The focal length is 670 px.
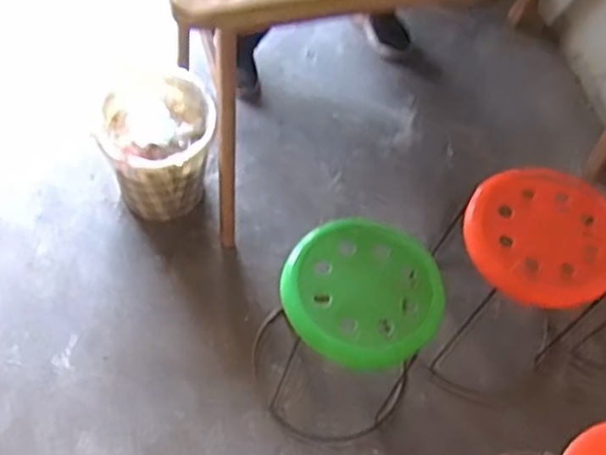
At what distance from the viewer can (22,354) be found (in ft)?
4.77

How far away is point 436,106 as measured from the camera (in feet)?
6.22

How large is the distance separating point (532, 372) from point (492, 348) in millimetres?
101

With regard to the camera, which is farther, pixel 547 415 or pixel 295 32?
pixel 295 32

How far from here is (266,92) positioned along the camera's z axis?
183.0 centimetres

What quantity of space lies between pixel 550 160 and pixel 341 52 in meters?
0.62

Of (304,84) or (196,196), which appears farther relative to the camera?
(304,84)

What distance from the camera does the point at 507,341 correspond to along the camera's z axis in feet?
5.32

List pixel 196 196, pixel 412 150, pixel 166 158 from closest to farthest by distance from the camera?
pixel 166 158 → pixel 196 196 → pixel 412 150

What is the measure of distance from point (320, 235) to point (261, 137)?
61.0 cm

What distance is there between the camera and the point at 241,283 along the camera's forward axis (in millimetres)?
1594

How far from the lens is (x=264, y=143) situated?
69.22 inches

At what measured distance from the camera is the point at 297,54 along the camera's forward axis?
6.447ft

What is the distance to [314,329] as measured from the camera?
114.6 centimetres

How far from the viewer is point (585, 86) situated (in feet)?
6.54

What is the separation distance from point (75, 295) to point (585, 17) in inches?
58.38

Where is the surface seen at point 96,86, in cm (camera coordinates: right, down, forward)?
(-65.5, -44.1, 213.6)

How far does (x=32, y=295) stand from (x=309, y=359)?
2.183 ft

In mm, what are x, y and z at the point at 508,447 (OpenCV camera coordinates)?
(435, 471, 1441)

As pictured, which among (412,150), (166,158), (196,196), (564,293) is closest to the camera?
(564,293)

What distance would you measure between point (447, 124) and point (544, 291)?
76.3 centimetres

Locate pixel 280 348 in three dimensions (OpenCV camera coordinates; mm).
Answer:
(-54, 275, 1509)

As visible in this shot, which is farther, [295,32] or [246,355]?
[295,32]
